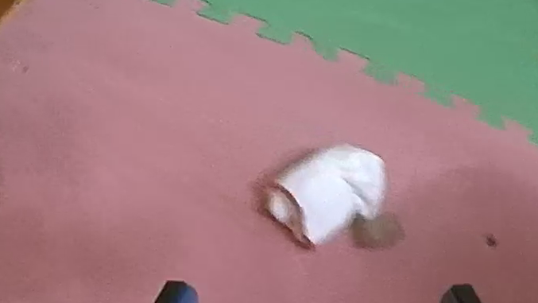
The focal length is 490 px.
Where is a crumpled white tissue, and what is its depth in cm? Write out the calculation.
Location: (327, 193)
Opposite edges: (272, 219), (385, 167)
Size in pixels = √((385 - 272)² + (219 - 167)²) = 124 px
Actual size ≈ 8.6 cm
Distance = focal length × actual size / size in pixels = 490 × 8.6 / 124 = 34.0 cm
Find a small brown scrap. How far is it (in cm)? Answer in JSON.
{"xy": [377, 231], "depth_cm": 33.3}
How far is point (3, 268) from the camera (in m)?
0.260
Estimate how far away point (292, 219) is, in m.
0.319
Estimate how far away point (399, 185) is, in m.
0.366
